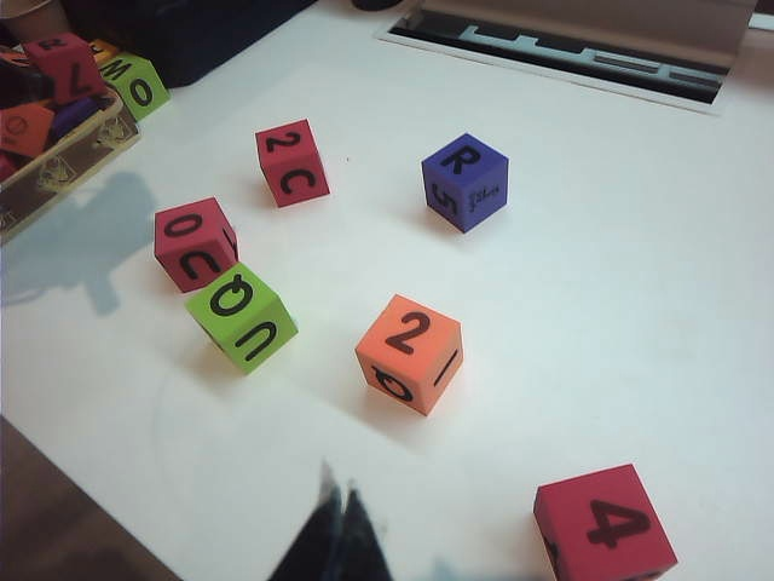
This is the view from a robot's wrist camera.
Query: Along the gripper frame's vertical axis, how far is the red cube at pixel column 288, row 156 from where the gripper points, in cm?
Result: down 7.2 centimeters
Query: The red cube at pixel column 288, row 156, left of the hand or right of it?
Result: left
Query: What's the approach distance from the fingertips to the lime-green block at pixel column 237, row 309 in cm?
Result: 25.9 centimeters
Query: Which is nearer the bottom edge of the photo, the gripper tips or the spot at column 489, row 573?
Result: the spot at column 489, row 573
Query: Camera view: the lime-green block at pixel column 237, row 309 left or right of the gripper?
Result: left
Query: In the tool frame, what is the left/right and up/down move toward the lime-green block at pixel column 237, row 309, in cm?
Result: left 10.7 centimeters, down 13.4 centimeters
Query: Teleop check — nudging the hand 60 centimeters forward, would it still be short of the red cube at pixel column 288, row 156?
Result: no
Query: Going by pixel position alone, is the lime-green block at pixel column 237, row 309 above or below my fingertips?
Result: above
